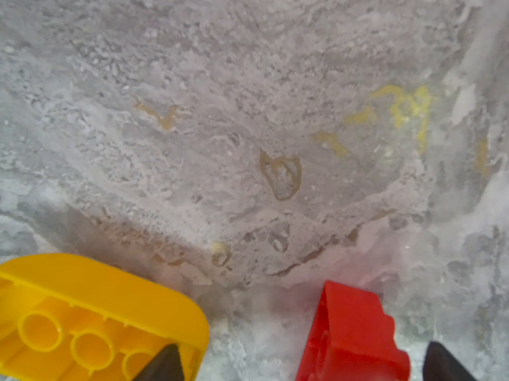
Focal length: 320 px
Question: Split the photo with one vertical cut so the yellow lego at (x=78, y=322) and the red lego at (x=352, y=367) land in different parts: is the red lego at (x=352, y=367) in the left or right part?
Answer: right

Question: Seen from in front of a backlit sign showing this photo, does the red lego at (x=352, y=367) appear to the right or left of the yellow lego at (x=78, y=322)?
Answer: right

